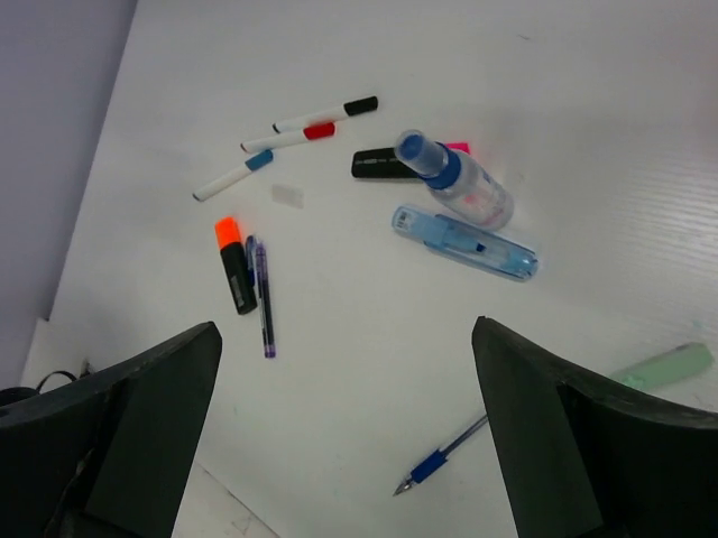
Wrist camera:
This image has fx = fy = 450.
The actual distance between the spot at pixel (x=167, y=380) and the spot at pixel (x=330, y=441) is close to 29.3 centimetres.
The distance from the camera to the spot at pixel (x=2, y=163) comes out to 63.3 centimetres.
The spot at pixel (x=167, y=380) lies at roughly 10.8 centimetres from the camera.
From the camera, the spot at pixel (x=339, y=271) is more distant than the spot at pixel (x=596, y=348) by 12.8 centimetres.
Depth-wise, of the spot at pixel (x=330, y=441) and the spot at pixel (x=316, y=36), the nearer is the spot at pixel (x=330, y=441).
From the viewpoint of this photo, the spot at pixel (x=515, y=304) is 30.0 centimetres away.
The 3D distance between the spot at pixel (x=339, y=271) and the spot at pixel (x=2, y=163) comes to 57.3 centimetres.
